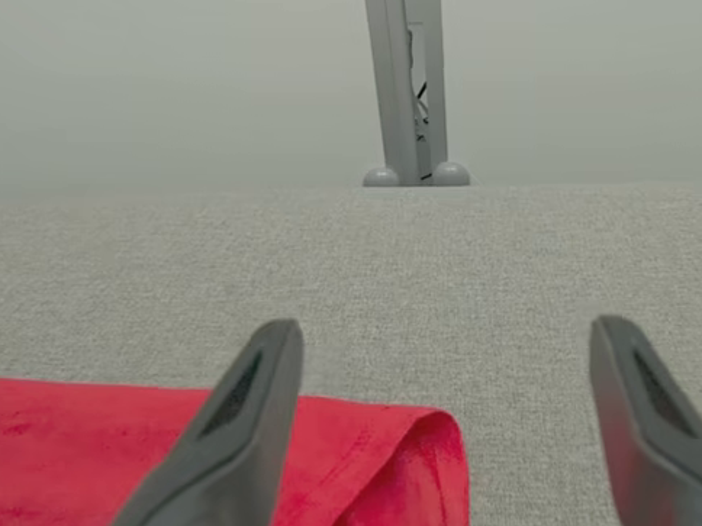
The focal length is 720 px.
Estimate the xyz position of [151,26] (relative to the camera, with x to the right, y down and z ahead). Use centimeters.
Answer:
(-19.1, -22.8, 71.9)

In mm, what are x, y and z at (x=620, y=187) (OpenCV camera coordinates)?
(169, -48, 440)

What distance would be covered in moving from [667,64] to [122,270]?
1.752 ft

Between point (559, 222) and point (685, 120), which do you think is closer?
point (559, 222)

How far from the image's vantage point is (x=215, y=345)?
32.5 cm

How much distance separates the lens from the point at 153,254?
0.407 meters

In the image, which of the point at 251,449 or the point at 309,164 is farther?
the point at 309,164

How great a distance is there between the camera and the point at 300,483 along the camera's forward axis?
0.237 m

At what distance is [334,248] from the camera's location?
15.45 inches

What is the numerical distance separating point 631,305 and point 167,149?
59.1cm

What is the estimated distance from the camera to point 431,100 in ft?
2.383

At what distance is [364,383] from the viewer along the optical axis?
0.963 ft

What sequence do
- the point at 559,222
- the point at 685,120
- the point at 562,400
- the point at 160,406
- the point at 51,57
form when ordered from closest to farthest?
the point at 160,406 < the point at 562,400 < the point at 559,222 < the point at 685,120 < the point at 51,57

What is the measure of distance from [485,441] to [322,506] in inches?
2.59

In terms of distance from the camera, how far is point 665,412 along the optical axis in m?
0.085

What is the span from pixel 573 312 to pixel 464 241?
0.288 feet

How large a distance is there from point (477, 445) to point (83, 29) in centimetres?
63.7

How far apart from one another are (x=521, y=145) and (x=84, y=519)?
2.026ft

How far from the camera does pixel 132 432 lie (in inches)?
9.08

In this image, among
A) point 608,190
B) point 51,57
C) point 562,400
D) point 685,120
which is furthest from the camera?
point 51,57

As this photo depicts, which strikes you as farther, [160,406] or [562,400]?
[562,400]

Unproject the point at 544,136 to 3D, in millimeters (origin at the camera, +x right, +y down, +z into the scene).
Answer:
(198, -131, 724)

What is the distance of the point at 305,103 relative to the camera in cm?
73.9
